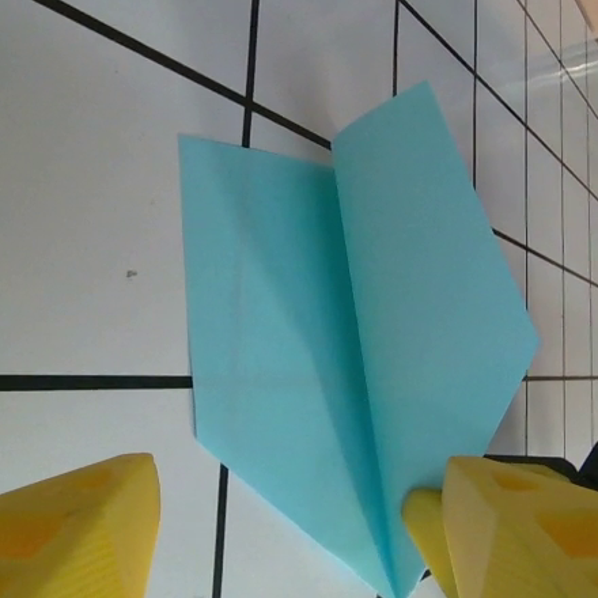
Query: Looking at the image, does the paper plane at x=377, y=337 sit to the right of the end effector?
Result: Yep.
Query: How far away from the viewer does the paper plane at x=377, y=337 sit? (Unit: meters) Leave out the unit.
Result: 0.212
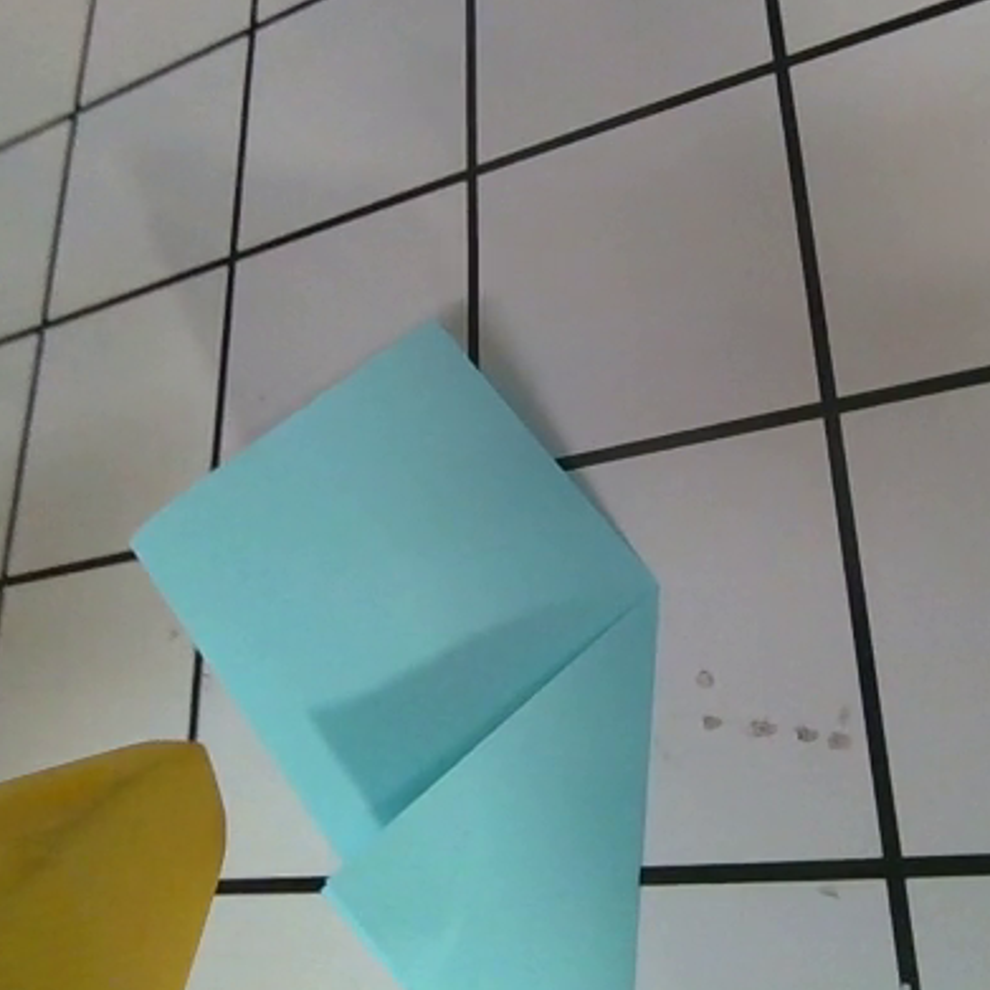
Query: Looking at the image, does the plane sit to the right of the end effector?
Result: Nope.
Query: How far away from the viewer does the plane sit? (Unit: meters) Leave out the unit.
Result: 0.246
